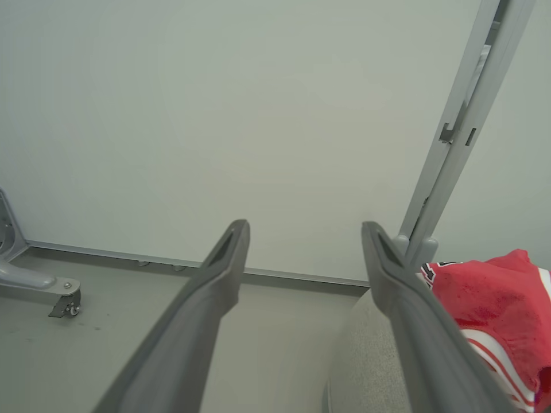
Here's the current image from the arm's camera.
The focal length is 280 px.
For the spot at pixel (457, 258) versus the spot at pixel (240, 107), closer to the camera is the spot at pixel (240, 107).
Checking the spot at pixel (453, 60) against the spot at pixel (19, 193), the farther from the camera turns out to be the spot at pixel (19, 193).
The picture puts the spot at pixel (229, 102) at a depth of 54cm.
In camera coordinates, the spot at pixel (251, 55) has a depth of 49cm.
The spot at pixel (239, 379) sits 57cm from the camera.
The spot at pixel (229, 102) and the spot at pixel (19, 193) are 57cm apart.
